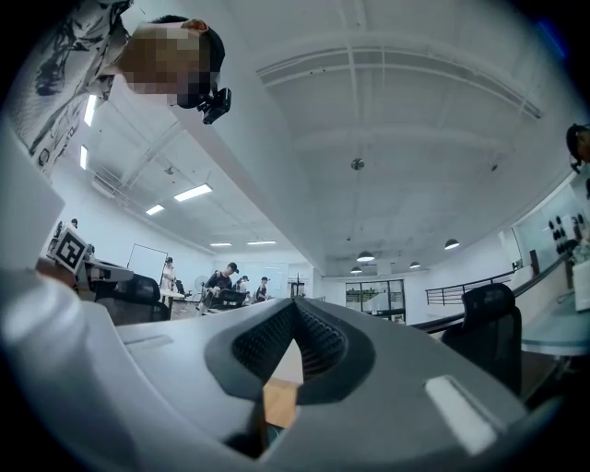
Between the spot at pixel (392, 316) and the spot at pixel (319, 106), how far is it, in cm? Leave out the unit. 827.8
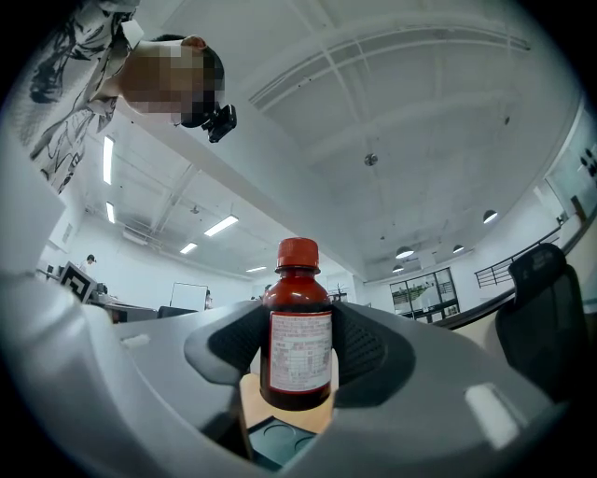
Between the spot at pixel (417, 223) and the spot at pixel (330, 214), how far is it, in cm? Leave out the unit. 387.3
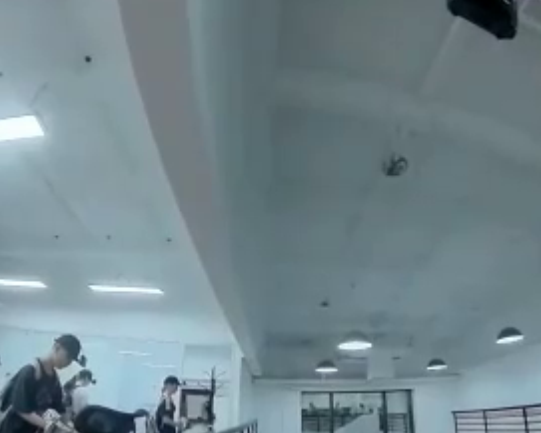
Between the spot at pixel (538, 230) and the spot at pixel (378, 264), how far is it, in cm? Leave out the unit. 258.7
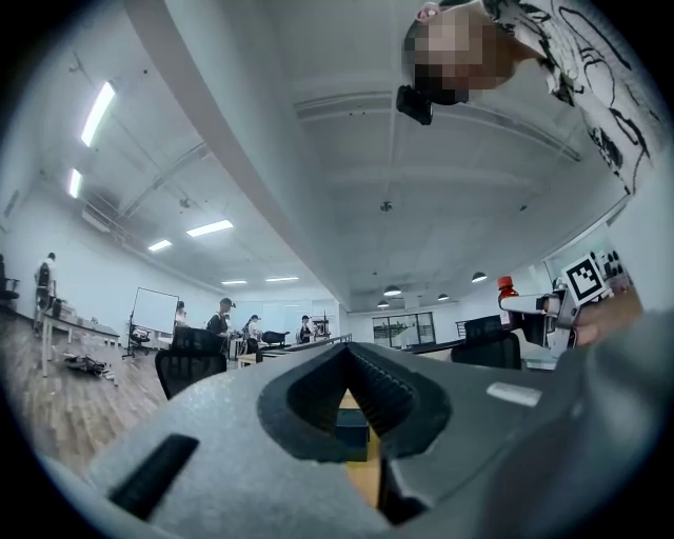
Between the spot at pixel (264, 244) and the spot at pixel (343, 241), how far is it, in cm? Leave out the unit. 236.8
